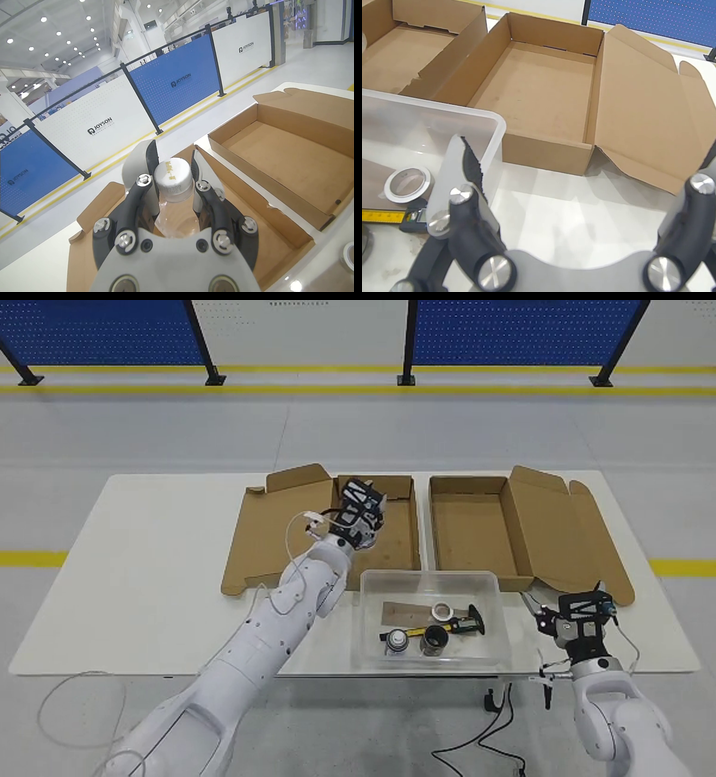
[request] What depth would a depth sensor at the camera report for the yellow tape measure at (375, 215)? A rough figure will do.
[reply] 27cm
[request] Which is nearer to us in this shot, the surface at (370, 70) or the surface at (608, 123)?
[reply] The surface at (608, 123)
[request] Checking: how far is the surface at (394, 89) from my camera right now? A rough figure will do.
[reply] 41cm
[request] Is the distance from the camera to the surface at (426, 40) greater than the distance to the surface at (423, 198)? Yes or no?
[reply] Yes
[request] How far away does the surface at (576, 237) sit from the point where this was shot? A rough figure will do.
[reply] 27cm
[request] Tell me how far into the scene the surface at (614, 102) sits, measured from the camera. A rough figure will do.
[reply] 32cm
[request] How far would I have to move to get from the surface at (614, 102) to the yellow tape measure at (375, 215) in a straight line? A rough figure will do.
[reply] 32cm
